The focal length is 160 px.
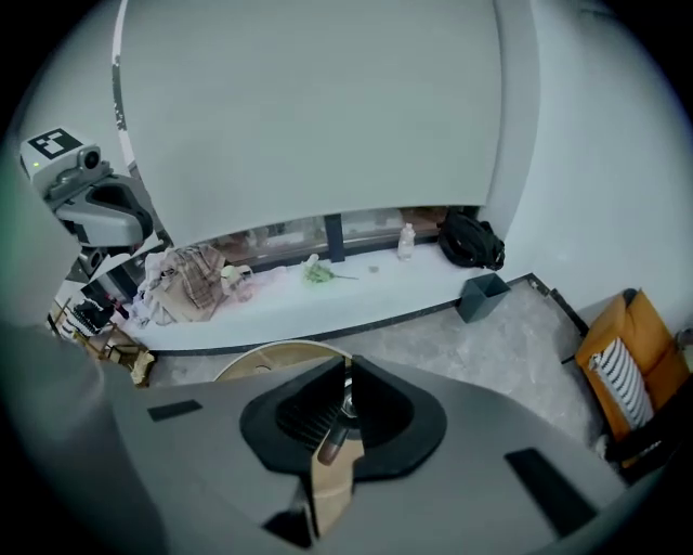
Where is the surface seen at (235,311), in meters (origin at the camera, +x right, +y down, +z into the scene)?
(-0.540, 0.171, 0.682)

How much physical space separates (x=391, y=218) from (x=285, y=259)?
2.342 feet

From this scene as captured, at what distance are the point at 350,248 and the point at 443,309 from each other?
82.4 cm

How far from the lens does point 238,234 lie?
2.696ft

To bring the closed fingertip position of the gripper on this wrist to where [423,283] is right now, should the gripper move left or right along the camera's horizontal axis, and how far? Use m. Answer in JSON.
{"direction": "right", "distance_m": 0.406}

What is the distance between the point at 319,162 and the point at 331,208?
7.75 inches

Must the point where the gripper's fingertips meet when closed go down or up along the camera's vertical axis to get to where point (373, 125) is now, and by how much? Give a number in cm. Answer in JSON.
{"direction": "up", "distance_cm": 61.2}

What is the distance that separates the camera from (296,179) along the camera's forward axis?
56.1 centimetres

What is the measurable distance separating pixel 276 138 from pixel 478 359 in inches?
59.56

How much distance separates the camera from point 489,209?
0.766 metres

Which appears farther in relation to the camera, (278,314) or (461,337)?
(461,337)

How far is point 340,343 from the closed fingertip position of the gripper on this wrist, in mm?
952

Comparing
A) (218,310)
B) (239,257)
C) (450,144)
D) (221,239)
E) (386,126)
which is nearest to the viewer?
(386,126)

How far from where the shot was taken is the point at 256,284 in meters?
0.803

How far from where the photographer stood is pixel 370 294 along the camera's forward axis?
30.65 inches

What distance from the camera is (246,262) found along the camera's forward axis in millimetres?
871

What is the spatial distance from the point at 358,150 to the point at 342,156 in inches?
2.66

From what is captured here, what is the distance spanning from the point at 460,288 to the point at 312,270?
3.149 feet

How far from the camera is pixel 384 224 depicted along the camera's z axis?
3.435ft

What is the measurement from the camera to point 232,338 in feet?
2.545

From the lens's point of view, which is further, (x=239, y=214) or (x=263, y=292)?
(x=263, y=292)

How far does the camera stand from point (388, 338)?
98.7 centimetres

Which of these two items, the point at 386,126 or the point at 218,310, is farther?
the point at 218,310

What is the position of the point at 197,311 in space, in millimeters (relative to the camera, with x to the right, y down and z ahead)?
(-674, 159, 568)

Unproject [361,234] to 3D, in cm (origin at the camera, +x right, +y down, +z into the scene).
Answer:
(8.2, -26.7, 103.3)

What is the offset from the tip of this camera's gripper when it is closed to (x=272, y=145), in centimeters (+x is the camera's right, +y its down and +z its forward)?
(-26.4, -51.7, 35.3)

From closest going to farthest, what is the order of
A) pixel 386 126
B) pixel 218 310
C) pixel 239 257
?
1. pixel 386 126
2. pixel 218 310
3. pixel 239 257
